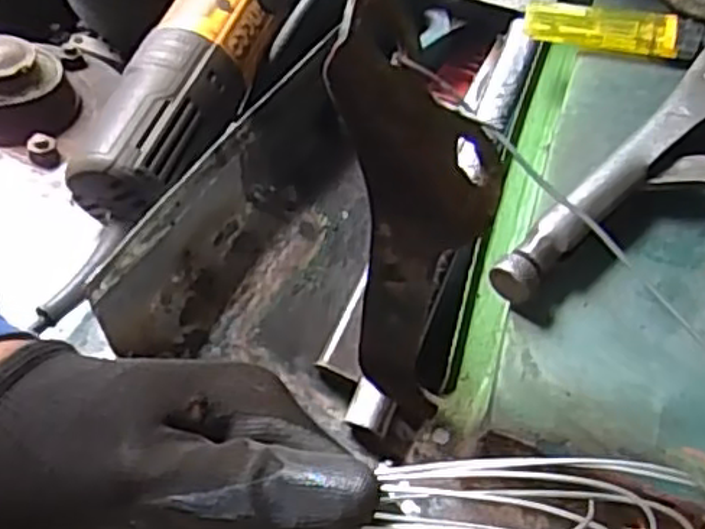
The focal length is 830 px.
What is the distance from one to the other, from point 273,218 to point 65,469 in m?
0.236

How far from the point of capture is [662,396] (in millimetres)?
275

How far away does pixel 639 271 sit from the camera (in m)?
0.305

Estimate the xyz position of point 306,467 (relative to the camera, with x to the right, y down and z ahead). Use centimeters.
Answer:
(-1.3, 5.8, 23.9)

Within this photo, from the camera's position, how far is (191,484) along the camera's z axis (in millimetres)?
234

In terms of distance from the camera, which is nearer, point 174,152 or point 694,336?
point 694,336

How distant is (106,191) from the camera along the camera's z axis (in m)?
0.413

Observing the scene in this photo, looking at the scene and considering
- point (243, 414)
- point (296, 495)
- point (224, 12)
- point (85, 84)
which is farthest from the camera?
point (85, 84)

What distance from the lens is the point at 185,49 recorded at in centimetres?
44.9

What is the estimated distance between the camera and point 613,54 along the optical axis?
38.0 cm

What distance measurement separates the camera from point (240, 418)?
0.850 ft

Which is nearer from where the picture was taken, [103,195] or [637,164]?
[637,164]

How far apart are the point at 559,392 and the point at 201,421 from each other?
0.118 meters

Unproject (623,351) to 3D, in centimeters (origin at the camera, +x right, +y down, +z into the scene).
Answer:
(9.4, 3.0, 28.4)

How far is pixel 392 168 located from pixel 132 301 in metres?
0.203

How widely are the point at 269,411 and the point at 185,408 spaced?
0.026 meters

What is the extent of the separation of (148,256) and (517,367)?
7.44 inches

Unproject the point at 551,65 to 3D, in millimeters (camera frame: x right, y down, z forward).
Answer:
(99, -99, 410)

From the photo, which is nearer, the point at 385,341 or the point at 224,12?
the point at 385,341

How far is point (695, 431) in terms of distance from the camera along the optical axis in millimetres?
267

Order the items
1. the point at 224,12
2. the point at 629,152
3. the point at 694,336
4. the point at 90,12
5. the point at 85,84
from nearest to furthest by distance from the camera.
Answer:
the point at 694,336 < the point at 629,152 < the point at 224,12 < the point at 85,84 < the point at 90,12

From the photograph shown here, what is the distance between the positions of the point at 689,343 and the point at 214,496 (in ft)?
0.556

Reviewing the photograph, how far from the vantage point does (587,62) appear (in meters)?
0.379
